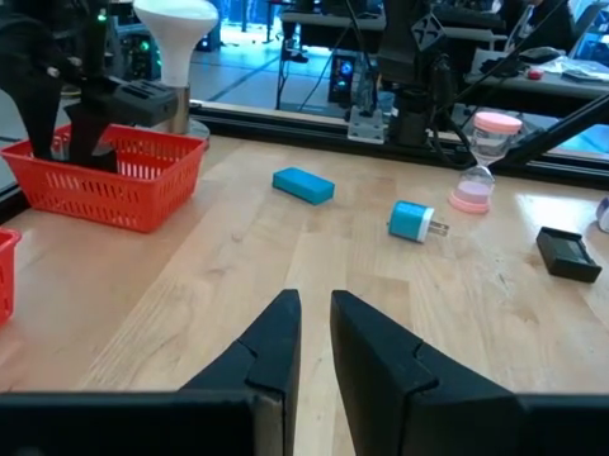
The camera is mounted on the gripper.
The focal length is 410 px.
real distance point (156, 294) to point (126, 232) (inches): 3.6
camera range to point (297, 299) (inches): 3.9
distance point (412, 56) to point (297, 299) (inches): 19.1
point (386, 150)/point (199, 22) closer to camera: point (199, 22)
